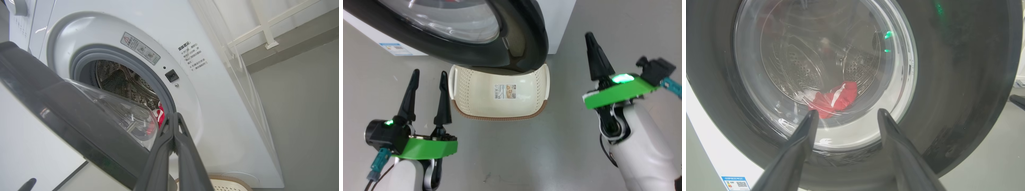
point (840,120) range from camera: 36.3 centimeters
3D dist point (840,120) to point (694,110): 30.8 centimeters
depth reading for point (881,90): 33.8 centimeters
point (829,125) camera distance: 35.4 centimeters
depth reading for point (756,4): 22.8 centimeters
